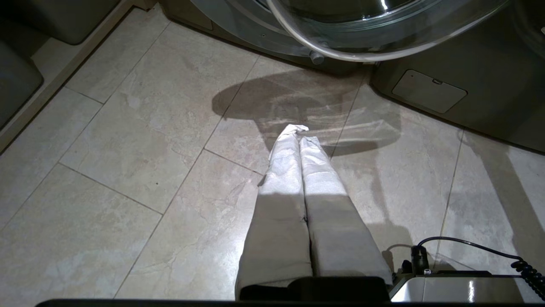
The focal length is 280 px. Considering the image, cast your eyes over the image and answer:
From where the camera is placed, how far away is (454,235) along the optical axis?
28.69 inches

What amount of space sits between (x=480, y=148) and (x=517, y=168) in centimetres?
11.1

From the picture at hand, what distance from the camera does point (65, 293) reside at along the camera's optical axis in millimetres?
678

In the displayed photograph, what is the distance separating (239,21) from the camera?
1.458ft

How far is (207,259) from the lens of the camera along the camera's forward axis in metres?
0.706

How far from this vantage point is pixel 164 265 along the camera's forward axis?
2.297 ft

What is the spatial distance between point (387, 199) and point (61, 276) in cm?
86.1

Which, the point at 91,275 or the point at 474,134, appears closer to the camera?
the point at 91,275

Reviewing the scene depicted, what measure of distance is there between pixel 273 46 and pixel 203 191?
44.3 cm

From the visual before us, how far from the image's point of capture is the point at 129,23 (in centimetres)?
97.4

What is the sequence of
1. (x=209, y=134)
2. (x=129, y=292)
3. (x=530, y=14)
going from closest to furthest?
1. (x=530, y=14)
2. (x=129, y=292)
3. (x=209, y=134)

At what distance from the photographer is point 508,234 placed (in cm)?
73.2

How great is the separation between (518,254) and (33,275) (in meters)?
1.230

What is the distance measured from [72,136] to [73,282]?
0.406 m

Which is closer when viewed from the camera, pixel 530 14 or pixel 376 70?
pixel 530 14

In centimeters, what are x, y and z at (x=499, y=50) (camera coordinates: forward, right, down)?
(59.2, 48.6, -22.6)

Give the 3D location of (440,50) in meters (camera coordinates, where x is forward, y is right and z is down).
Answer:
(0.649, 0.393, -0.248)

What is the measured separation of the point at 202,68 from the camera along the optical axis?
35.96 inches

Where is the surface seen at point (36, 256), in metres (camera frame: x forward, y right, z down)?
(0.704, -0.597, 0.255)

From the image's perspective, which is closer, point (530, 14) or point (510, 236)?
point (530, 14)

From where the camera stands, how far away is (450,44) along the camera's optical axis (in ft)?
2.052

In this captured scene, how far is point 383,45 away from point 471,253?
626mm

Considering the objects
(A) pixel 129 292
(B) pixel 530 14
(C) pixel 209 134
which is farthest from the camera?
(C) pixel 209 134
